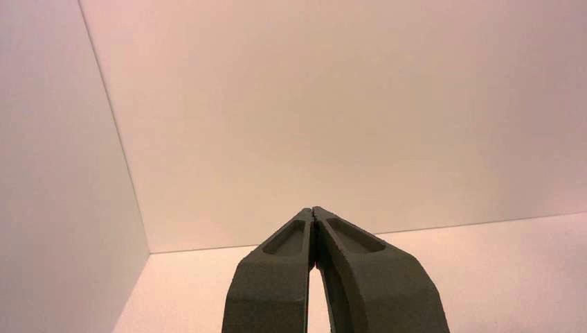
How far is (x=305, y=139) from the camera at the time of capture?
0.529 meters

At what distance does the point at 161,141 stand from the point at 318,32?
319mm

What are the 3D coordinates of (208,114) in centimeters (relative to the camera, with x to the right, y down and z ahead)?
(-14.2, -8.9, 50.3)

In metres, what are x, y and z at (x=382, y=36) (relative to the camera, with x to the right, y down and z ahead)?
(0.140, -0.204, 0.465)

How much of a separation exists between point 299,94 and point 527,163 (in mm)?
466

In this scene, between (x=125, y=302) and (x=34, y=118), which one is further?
(x=125, y=302)

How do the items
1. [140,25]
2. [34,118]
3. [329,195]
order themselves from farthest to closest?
[329,195]
[140,25]
[34,118]

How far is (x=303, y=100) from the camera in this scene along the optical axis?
500mm

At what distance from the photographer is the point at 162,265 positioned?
0.589m

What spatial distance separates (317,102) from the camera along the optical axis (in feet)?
1.650

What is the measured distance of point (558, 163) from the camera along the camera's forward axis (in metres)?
0.580

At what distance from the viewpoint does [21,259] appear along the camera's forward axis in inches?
13.48

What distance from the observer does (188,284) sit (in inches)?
21.45

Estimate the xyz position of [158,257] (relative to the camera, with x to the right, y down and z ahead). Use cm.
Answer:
(-27.2, 18.5, 60.7)

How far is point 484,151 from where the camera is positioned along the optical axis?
55.9cm

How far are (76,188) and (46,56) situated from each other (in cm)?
17.7

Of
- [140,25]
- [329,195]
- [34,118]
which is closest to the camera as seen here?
[34,118]

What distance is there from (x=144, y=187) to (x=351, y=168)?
38.6cm

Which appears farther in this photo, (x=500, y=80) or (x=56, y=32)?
(x=500, y=80)

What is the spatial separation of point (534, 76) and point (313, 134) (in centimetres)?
38.4

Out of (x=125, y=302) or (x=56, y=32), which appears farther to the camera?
(x=125, y=302)

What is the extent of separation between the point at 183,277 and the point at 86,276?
0.541 feet

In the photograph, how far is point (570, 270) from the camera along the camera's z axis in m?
0.525
